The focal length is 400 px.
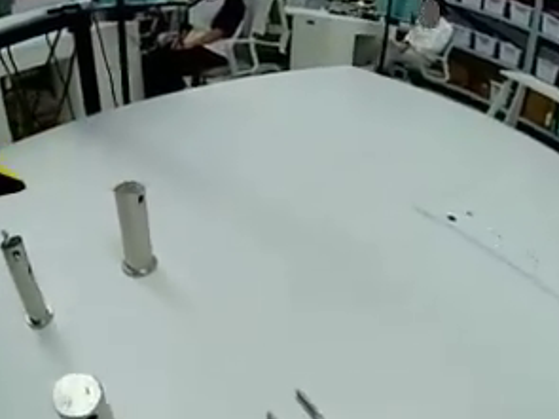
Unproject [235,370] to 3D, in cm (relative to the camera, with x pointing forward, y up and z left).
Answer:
(20.7, -8.8, 2.2)

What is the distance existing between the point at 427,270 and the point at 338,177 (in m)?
0.154

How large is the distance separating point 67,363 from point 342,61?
134.75 inches

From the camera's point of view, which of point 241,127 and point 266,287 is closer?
point 266,287

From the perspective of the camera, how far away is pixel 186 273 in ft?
0.887

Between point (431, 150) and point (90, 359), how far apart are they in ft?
1.692

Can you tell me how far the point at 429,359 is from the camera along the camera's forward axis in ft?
0.760

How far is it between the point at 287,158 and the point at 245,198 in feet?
0.352

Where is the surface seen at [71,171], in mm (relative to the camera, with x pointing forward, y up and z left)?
(388, 48, 218)

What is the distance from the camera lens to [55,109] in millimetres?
2088

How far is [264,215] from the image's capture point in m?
0.345

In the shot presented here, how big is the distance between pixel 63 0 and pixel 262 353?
566mm

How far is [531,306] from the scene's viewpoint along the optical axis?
0.292m

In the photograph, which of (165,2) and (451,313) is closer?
(451,313)

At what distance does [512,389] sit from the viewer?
0.710 feet

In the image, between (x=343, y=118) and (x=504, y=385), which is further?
(x=343, y=118)

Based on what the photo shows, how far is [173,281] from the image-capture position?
26.1cm

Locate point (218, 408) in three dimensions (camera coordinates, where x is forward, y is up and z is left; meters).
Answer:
(0.185, -0.101, 0.028)

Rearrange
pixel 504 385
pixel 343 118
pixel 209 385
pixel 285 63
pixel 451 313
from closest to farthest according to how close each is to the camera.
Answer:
pixel 209 385
pixel 504 385
pixel 451 313
pixel 343 118
pixel 285 63

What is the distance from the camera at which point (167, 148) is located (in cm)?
45.0

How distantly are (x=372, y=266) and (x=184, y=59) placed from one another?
2.165 metres

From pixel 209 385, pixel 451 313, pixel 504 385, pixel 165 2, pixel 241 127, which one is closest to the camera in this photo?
pixel 209 385

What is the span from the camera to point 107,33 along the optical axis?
175.4 centimetres
